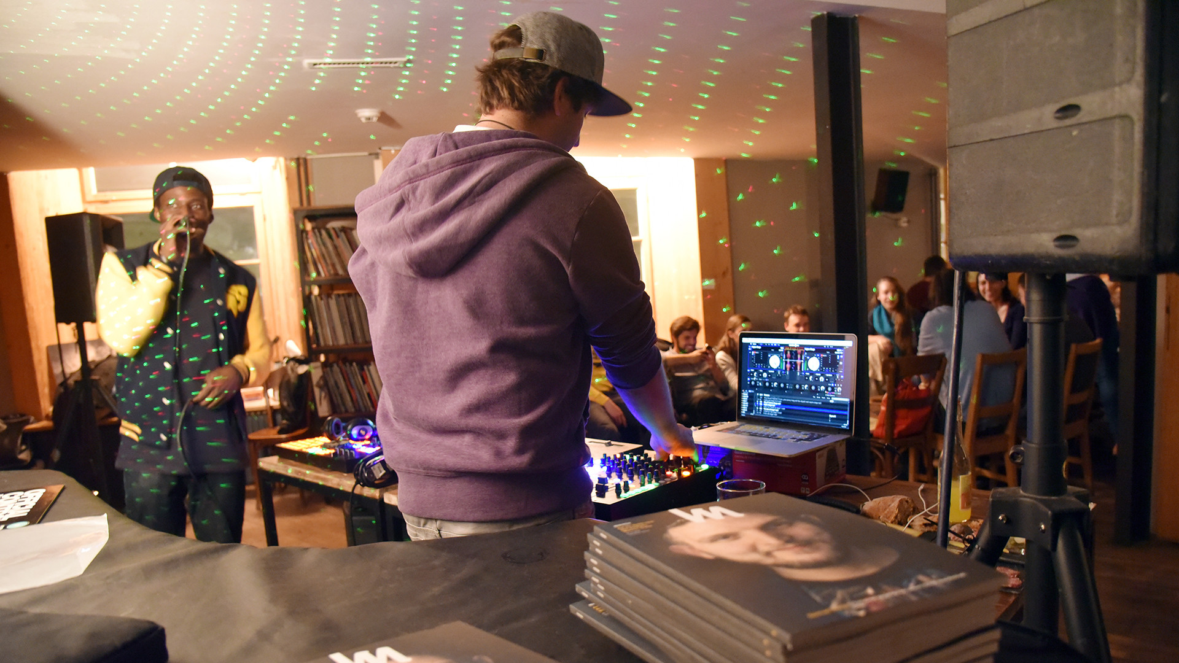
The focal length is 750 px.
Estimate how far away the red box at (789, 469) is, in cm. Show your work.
Edge pixels: (733, 476), (845, 465)
Real size ≈ 27.0 cm
Apparent size = sqrt((845 - 733)^2 + (476 - 465)^2) = 113 px
Distance = focal length * real size / apparent size = 750 * 27.0 / 113 = 179.2 cm
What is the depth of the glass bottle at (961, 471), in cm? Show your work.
Edge pixels: (959, 418), (955, 523)
Real size ≈ 20.8 cm
Apparent size = sqrt((959 - 955)^2 + (523 - 418)^2) = 105 px
Distance = focal length * real size / apparent size = 750 * 20.8 / 105 = 148.6 cm
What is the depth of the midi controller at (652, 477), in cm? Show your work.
Edge pixels: (586, 469), (715, 487)
Real size ≈ 30.2 cm
Apparent size = sqrt((715 - 586)^2 + (487 - 469)^2) = 130 px
Distance = focal length * real size / apparent size = 750 * 30.2 / 130 = 174.2 cm
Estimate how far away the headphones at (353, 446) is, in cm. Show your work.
Edge pixels: (339, 418), (370, 487)
Real size ≈ 20.8 cm
Apparent size = sqrt((370 - 339)^2 + (487 - 418)^2) = 76 px
Distance = focal length * real size / apparent size = 750 * 20.8 / 76 = 205.3 cm
